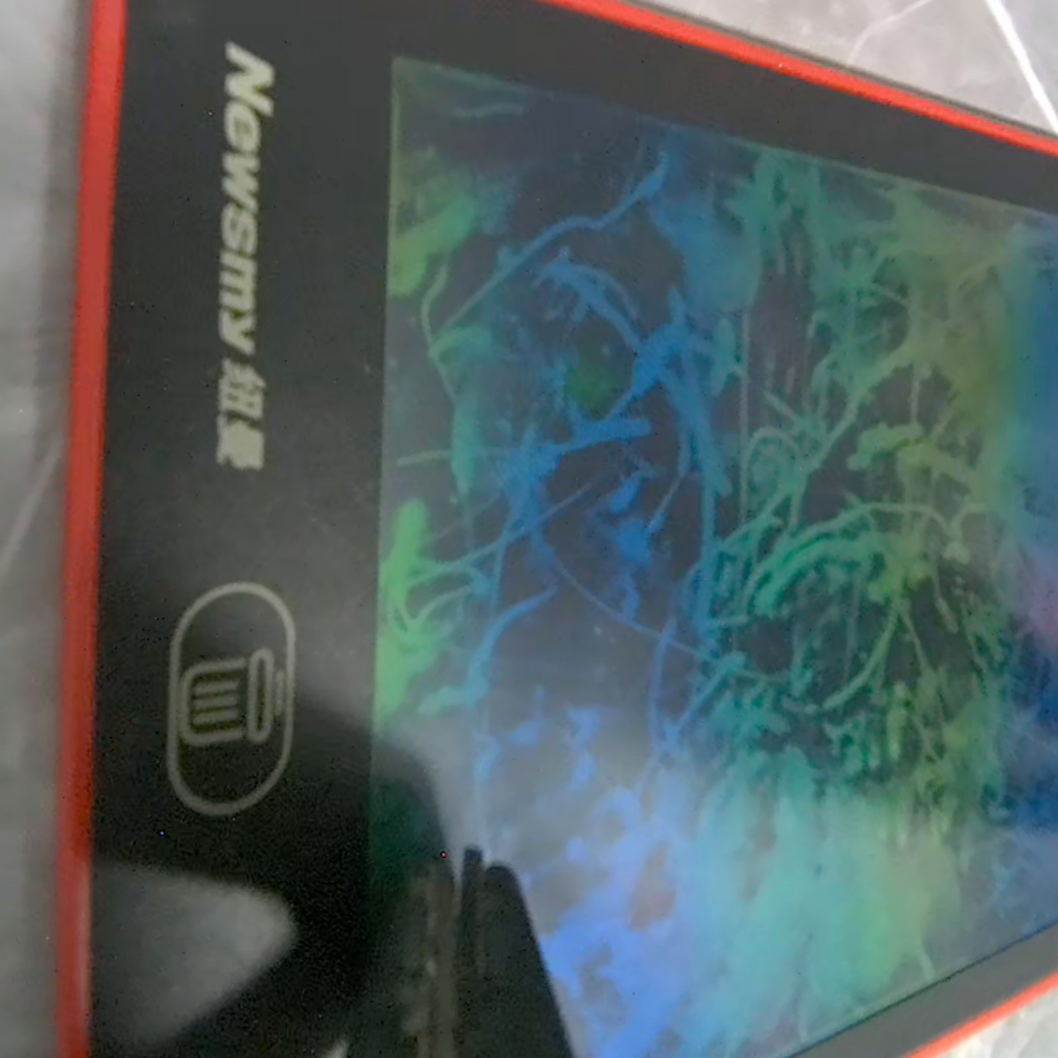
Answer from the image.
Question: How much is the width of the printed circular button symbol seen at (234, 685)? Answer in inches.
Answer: The real width of the printed circular button symbol seen at (234, 685) is roughly 0.5in.

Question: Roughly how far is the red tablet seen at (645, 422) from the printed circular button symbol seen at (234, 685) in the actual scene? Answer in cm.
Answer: The segment joining the red tablet seen at (645, 422) and the printed circular button symbol seen at (234, 685) has a length of 5.4cm.

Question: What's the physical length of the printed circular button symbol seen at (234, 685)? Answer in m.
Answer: Along its longest axis, the printed circular button symbol seen at (234, 685) measures 0.021m.

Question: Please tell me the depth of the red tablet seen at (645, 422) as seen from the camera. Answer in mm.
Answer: The camera sees the red tablet seen at (645, 422) at a depth of 109mm.

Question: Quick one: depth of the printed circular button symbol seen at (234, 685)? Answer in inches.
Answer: The distance from the camera to the printed circular button symbol seen at (234, 685) is 3.3in.

